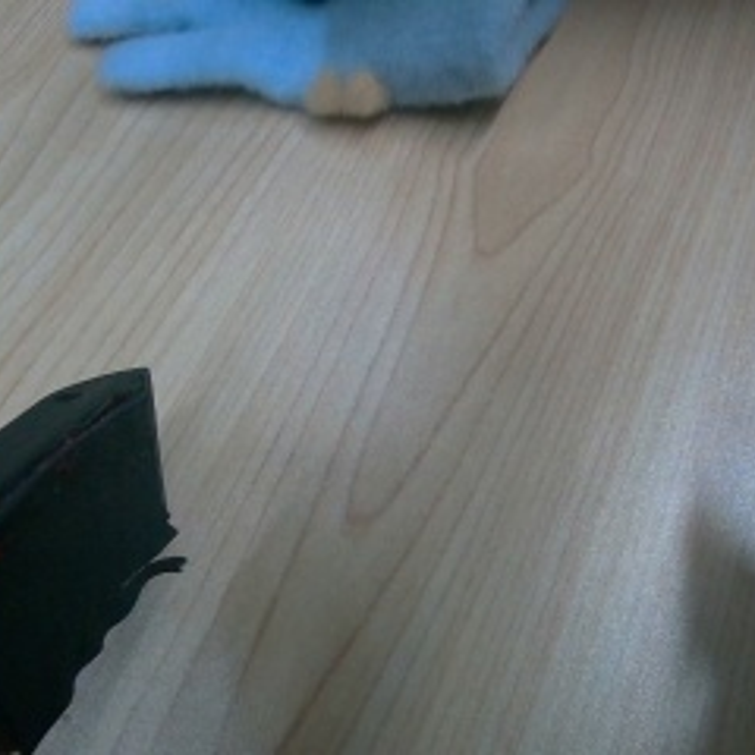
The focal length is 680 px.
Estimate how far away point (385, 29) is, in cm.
14.6
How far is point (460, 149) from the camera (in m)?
0.150
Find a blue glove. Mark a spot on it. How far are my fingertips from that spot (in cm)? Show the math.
Where the fingertips would meet: at (480, 417), depth ≈ 11.2 cm
Blue glove: at (335, 48), depth ≈ 15.0 cm
Ahead = object depth − fingertip depth = 15.0 − 11.2 = 3.8 cm
Right of the fingertips ≈ -2.8 cm
Down from the fingertips ≈ -7.9 cm
Distance = √(ahead² + right² + down²) = √(3.8² + (-2.8)² + (-7.9)²) = 9.2 cm
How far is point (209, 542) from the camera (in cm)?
11.0
